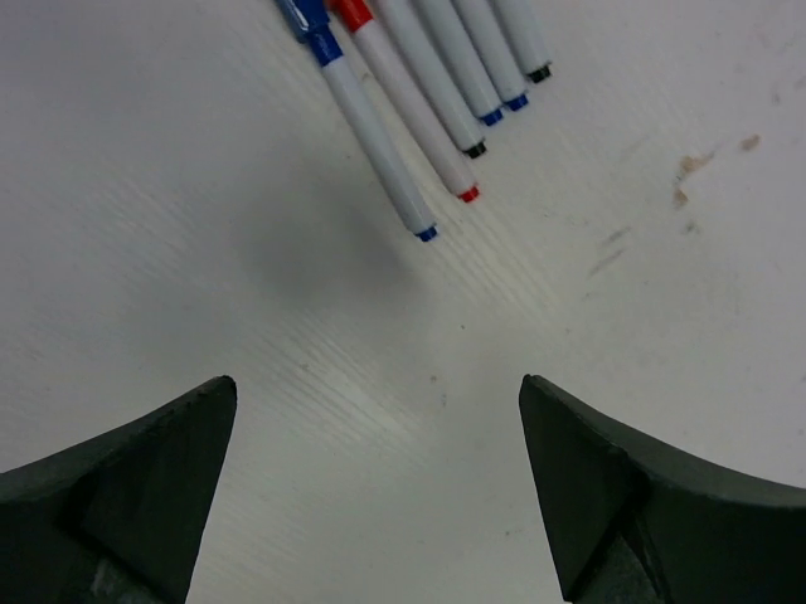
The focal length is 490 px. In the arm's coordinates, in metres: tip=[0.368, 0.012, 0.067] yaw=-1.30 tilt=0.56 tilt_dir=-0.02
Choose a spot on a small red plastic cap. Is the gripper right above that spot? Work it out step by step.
Small red plastic cap: pixel (471, 194)
Going straight down, the gripper lands at: (365, 322)
Error right in the picture ≈ 0.040 m
Error up in the picture ≈ 0.052 m
Picture right, in the arm's axes = (cos(yaw), sin(yaw)) = (cos(-1.30), sin(-1.30)) = (0.267, -0.964)
Picture up, in the arm's axes = (-sin(yaw), cos(yaw)) = (0.964, 0.267)
Move = error right × picture right + error up × picture up = 0.040 × (0.267, -0.964) + 0.052 × (0.964, 0.267) = (0.061, -0.025) m
Goal = tip + move = (0.368, 0.012) + (0.061, -0.025) = (0.429, -0.013) m
Length of the move = √(0.061² + (-0.025)²) = 0.066 m
Lined up (within 0.02 m)? 0.066 ≥ 0.02, so no
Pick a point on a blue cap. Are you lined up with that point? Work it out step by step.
Blue cap: pixel (496, 116)
Going straight down, the gripper lands at: (365, 322)
Error right in the picture ≈ 0.049 m
Error up in the picture ≈ 0.081 m
Picture right, in the arm's axes = (cos(yaw), sin(yaw)) = (cos(-1.30), sin(-1.30)) = (0.267, -0.964)
Picture up, in the arm's axes = (-sin(yaw), cos(yaw)) = (0.964, 0.267)
Move = error right × picture right + error up × picture up = 0.049 × (0.267, -0.964) + 0.081 × (0.964, 0.267) = (0.091, -0.026) m
Goal = tip + move = (0.368, 0.012) + (0.091, -0.026) = (0.459, -0.014) m
Length of the move = √(0.091² + (-0.026)²) = 0.095 m
Lined up (within 0.02 m)? 0.095 ≥ 0.02, so no
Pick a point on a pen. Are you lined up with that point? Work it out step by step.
Pen: pixel (350, 100)
Going straight down, the gripper lands at: (365, 322)
Error right in the picture ≈ -0.003 m
Error up in the picture ≈ 0.085 m
Picture right, in the arm's axes = (cos(yaw), sin(yaw)) = (cos(-1.30), sin(-1.30)) = (0.267, -0.964)
Picture up, in the arm's axes = (-sin(yaw), cos(yaw)) = (0.964, 0.267)
Move = error right × picture right + error up × picture up = -0.003 × (0.267, -0.964) + 0.085 × (0.964, 0.267) = (0.081, 0.026) m
Goal = tip + move = (0.368, 0.012) + (0.081, 0.026) = (0.449, 0.038) m
Length of the move = √(0.081² + 0.026²) = 0.085 m
Lined up (within 0.02 m)? 0.085 ≥ 0.02, so no
